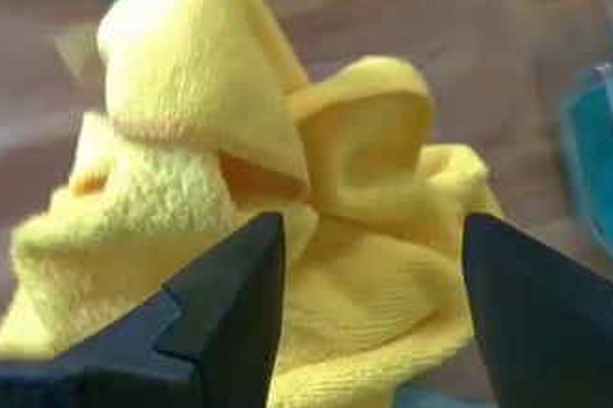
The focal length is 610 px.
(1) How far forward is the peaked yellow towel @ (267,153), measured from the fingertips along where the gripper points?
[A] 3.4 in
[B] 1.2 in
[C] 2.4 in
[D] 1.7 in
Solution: [C]
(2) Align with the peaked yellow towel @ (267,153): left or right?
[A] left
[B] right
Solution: [A]
